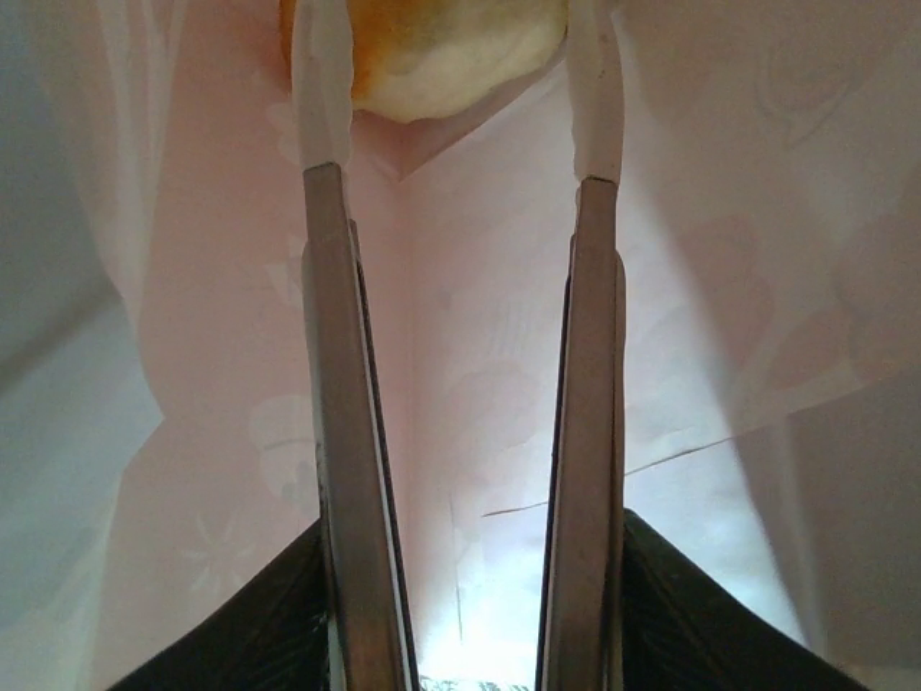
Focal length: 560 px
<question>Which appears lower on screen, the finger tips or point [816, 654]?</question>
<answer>point [816, 654]</answer>
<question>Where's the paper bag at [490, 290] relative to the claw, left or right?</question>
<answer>right</answer>
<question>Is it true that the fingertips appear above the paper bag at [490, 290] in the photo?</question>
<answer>no</answer>
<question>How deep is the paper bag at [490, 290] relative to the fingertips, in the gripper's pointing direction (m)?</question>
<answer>approx. 0.181 m</answer>
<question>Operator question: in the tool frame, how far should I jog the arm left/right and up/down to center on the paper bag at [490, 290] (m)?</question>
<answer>right: 0.010 m, down: 0.023 m</answer>
